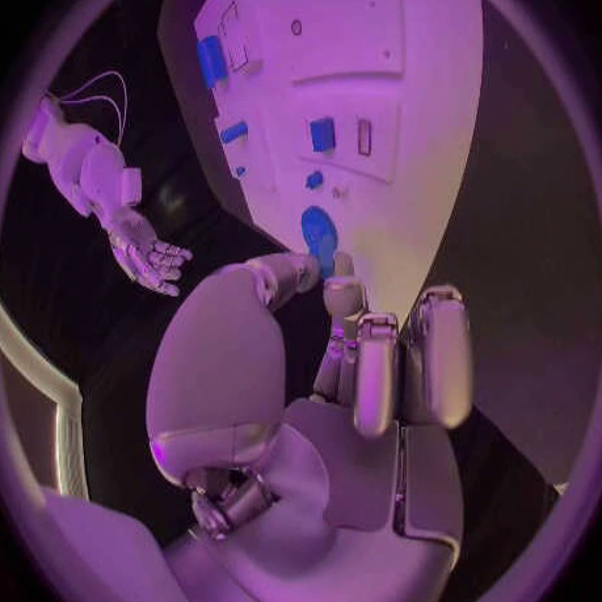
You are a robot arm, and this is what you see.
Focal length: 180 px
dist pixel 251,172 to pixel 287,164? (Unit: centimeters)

Estimated: 9.9 cm.

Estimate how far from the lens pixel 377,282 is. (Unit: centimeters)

21.9 cm or so.

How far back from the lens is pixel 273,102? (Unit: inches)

That's 6.2 in.

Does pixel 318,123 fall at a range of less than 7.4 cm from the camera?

no

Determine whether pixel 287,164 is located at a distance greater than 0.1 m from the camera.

yes

